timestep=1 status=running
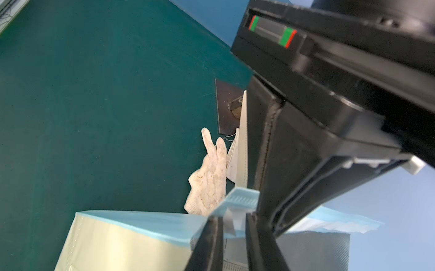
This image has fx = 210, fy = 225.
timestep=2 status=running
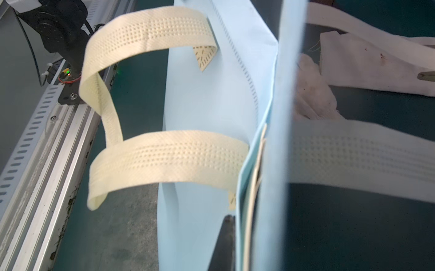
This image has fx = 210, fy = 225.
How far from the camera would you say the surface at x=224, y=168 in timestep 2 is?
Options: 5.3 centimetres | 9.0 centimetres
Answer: 9.0 centimetres
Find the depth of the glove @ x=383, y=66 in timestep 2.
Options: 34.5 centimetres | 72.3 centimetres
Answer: 34.5 centimetres
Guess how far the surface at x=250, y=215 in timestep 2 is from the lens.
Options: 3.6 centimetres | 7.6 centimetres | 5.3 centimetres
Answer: 7.6 centimetres
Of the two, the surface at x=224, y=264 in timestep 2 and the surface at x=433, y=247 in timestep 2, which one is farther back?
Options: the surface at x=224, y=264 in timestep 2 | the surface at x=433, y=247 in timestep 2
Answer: the surface at x=433, y=247 in timestep 2
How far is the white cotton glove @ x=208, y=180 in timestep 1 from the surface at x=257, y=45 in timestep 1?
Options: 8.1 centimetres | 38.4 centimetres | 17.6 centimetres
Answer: 38.4 centimetres
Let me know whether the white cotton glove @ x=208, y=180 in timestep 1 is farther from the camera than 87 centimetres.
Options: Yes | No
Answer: No
